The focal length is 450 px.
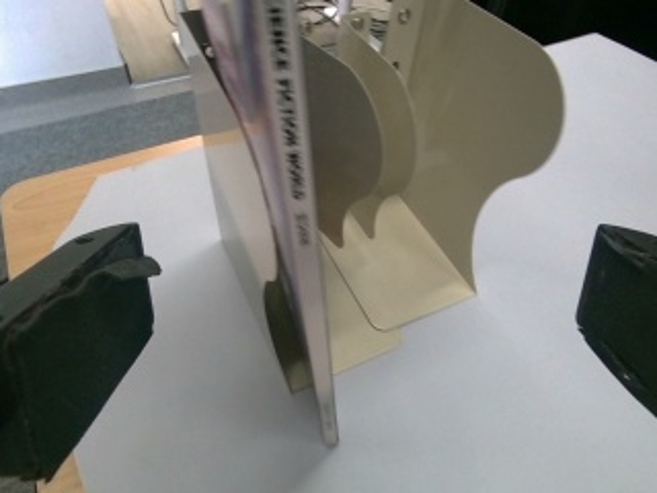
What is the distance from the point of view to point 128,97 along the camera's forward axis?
5.479ft

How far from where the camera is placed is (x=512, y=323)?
1.038 ft

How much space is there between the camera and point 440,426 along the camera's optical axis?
0.876ft

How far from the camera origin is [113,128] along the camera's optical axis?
5.061ft

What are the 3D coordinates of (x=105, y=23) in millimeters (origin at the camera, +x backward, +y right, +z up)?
(-1535, -765, 766)

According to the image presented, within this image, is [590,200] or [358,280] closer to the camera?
[358,280]

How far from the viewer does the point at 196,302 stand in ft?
1.05

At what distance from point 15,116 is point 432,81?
5.671 feet

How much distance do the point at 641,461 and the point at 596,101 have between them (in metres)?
0.43

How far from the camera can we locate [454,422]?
0.27 m

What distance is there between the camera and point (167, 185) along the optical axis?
0.40m

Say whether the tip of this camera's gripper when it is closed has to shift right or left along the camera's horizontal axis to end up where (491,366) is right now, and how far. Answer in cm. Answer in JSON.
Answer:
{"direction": "right", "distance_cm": 9.7}

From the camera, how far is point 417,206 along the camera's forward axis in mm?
374

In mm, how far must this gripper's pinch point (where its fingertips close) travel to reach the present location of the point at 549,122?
172

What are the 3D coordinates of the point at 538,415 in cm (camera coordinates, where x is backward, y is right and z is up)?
(-27.3, 13.1, -10.5)

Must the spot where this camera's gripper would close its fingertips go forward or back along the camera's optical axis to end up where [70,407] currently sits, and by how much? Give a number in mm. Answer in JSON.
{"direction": "back", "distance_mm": 42}

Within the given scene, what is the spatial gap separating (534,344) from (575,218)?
0.484ft

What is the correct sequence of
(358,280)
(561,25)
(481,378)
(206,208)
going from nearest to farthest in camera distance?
(481,378), (358,280), (206,208), (561,25)

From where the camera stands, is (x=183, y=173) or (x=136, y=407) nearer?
(x=136, y=407)

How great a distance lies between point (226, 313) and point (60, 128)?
1545mm

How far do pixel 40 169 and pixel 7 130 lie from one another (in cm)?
26.9

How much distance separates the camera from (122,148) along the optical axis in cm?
147.2

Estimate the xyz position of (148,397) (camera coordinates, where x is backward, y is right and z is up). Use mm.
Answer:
(-272, -109, -92)

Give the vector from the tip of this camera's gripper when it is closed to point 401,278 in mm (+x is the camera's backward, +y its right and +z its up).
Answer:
(-227, 43, -22)

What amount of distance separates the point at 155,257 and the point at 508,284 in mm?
272

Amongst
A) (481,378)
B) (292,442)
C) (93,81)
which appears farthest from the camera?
(93,81)

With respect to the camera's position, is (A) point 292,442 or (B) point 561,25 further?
(B) point 561,25
